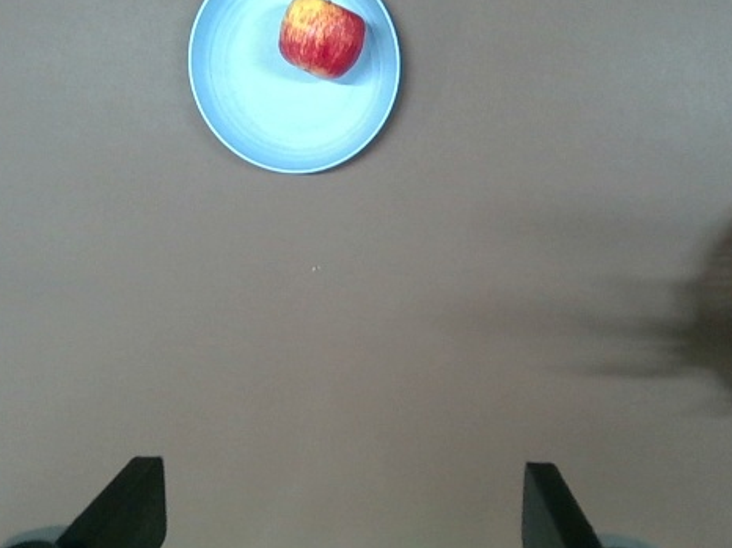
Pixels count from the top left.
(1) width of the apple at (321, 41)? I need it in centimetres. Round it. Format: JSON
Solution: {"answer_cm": 7}
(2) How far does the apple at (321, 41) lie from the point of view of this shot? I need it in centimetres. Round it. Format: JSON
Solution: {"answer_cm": 52}
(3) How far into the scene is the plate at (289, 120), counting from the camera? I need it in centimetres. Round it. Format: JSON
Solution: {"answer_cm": 59}
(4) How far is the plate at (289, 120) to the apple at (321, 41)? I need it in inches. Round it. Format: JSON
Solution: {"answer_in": 4}
